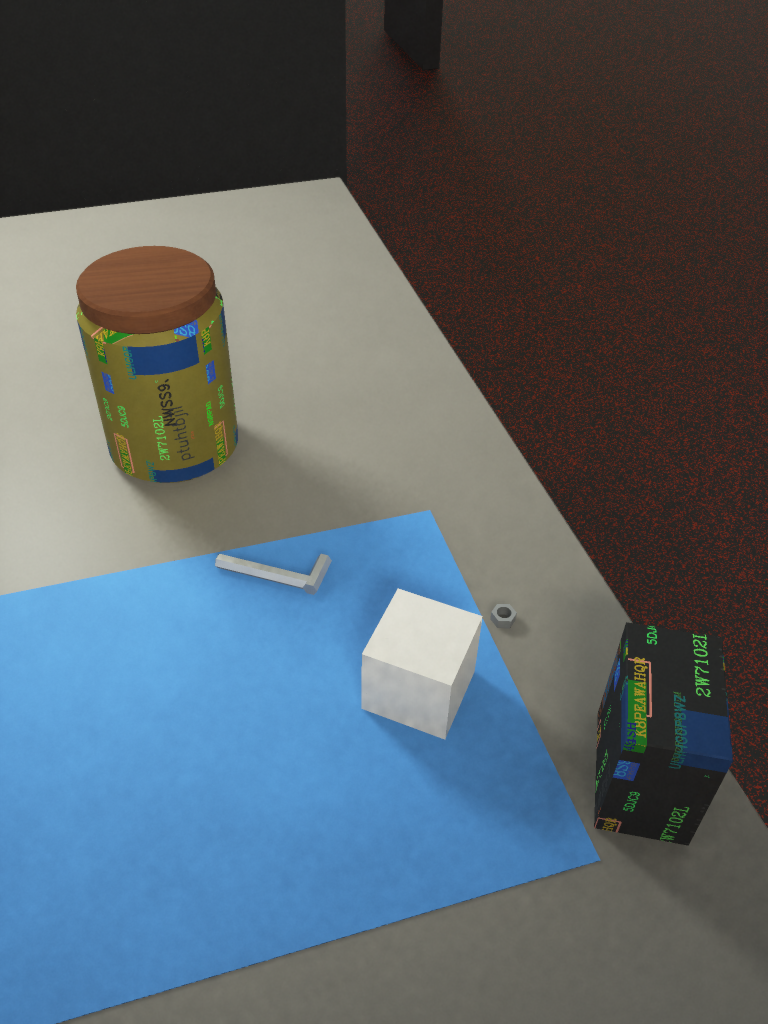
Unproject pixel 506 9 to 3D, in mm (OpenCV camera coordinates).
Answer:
(466, -1913, 3539)

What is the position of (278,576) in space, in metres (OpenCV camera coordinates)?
(-0.063, 0.038, 0.554)

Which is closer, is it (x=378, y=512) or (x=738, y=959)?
(x=738, y=959)

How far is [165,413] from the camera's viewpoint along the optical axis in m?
0.575

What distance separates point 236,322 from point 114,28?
122.5 centimetres

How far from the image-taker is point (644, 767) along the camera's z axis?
0.407 meters

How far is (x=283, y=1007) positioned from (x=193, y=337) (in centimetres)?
35.7

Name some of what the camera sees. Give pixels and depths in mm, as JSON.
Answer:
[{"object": "nut", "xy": [505, 611], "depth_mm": 544}, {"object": "jar", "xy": [158, 362], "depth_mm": 549}]

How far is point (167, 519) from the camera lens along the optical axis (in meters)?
0.598

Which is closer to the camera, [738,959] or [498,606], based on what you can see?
[738,959]

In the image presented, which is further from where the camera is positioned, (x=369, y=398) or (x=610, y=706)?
(x=369, y=398)

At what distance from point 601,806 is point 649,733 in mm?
58

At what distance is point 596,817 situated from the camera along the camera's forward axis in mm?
447

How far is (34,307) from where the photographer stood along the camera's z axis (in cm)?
77.5

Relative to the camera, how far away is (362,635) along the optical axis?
0.532 m

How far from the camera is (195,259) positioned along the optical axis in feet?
1.886

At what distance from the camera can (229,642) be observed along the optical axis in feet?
1.726

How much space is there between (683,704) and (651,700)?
0.046 feet
